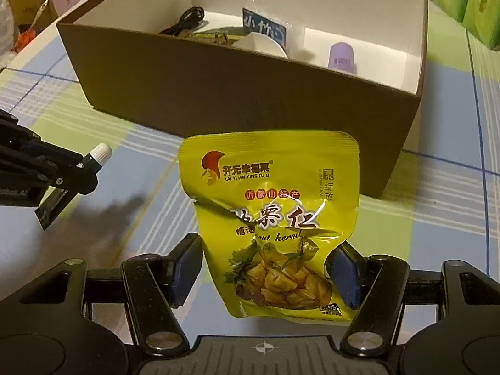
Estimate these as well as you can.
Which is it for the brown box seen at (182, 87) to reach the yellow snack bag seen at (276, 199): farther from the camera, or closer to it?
Closer
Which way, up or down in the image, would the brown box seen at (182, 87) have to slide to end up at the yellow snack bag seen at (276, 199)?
Down
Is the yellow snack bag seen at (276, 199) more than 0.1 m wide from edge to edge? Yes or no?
No
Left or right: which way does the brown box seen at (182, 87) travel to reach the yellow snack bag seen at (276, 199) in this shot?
Right
